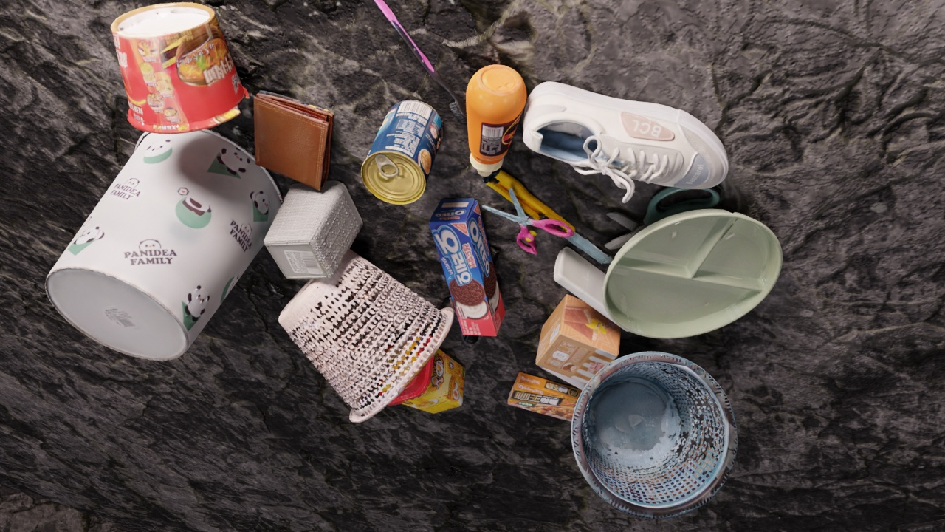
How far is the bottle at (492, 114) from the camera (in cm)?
78.8
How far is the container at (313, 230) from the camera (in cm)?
94.0
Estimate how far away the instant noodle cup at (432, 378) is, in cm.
117.1
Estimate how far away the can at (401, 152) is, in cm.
80.3
